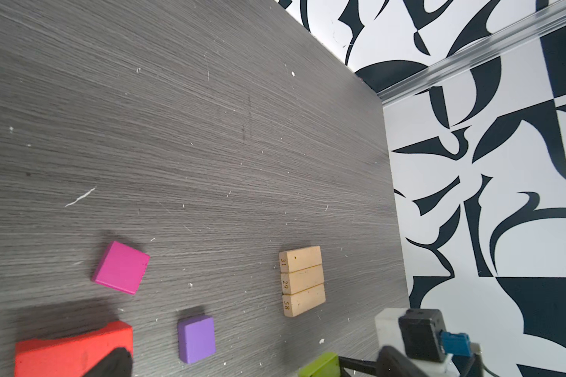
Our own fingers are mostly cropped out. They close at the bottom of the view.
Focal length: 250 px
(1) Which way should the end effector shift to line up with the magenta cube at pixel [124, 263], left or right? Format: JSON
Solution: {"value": "left"}
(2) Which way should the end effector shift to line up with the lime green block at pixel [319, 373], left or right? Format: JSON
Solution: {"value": "right"}
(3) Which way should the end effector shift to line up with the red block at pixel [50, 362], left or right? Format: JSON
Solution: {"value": "left"}
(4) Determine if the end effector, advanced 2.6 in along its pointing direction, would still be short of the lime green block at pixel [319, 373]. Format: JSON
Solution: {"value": true}
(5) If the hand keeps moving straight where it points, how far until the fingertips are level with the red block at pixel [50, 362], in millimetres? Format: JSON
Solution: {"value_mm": 35}
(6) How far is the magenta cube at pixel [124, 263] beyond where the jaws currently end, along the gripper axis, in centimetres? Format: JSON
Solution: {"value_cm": 9.6}
